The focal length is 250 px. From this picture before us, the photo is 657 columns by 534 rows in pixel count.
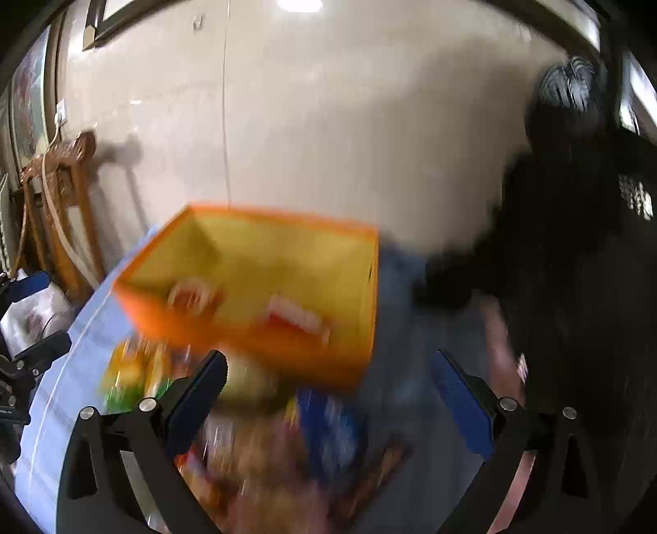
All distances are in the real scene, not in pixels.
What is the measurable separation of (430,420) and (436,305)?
20.1cm

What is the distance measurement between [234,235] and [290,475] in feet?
1.244

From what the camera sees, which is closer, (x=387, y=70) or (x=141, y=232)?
(x=387, y=70)

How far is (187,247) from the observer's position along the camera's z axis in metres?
0.400

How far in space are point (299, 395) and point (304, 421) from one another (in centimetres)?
2.8

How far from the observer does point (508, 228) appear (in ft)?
0.984

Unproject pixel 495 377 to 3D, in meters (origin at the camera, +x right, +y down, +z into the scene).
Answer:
(0.269, 0.159, 0.320)

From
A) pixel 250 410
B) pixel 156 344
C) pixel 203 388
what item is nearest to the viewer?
pixel 203 388

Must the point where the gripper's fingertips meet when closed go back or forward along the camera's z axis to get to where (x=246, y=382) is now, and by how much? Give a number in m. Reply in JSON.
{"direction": "forward", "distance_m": 0.103}

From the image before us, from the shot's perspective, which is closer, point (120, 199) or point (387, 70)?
point (387, 70)

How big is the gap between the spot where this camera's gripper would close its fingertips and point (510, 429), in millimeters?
96

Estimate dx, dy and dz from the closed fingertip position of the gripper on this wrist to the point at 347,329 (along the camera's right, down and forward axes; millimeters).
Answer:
(26, 38, 238)

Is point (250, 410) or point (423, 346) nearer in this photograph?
point (250, 410)

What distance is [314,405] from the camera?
223 millimetres

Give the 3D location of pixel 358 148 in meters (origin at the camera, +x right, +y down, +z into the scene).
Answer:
(0.047, -0.204, 0.359)

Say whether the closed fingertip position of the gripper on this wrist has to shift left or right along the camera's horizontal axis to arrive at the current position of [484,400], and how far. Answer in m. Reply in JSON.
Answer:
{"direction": "right", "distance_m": 0.051}

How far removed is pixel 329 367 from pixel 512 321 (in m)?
0.310

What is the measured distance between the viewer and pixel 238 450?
0.605 ft

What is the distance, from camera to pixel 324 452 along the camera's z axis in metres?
0.188

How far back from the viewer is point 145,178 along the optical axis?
0.437 m

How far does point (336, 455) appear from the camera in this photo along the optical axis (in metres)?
0.186

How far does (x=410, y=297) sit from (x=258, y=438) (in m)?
0.335

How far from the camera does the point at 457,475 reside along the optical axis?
21.7cm

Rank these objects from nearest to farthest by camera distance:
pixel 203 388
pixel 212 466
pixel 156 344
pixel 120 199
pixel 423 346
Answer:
pixel 203 388 → pixel 212 466 → pixel 156 344 → pixel 423 346 → pixel 120 199

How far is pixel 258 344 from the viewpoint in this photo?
0.228 meters

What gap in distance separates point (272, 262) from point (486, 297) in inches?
16.24

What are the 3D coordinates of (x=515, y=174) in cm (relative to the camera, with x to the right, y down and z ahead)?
(25.0, -14.0, 24.8)
